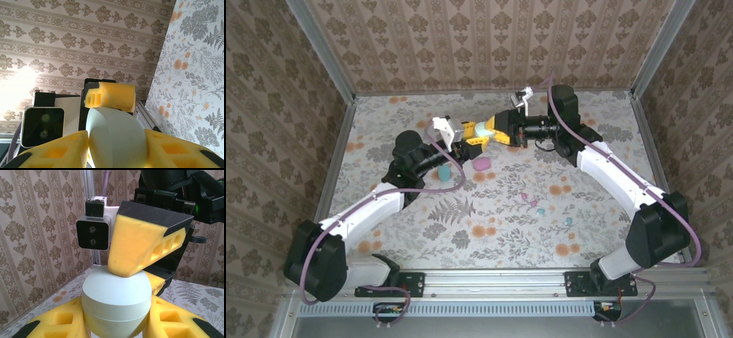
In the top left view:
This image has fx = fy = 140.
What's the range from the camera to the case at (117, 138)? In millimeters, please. ~70 millimeters
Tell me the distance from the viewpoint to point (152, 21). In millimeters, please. ~661 millimeters
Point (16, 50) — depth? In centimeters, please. ~60.8 centimeters
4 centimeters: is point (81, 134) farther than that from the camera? yes
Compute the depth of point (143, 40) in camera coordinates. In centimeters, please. ~68.9 centimeters
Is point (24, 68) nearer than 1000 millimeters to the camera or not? yes
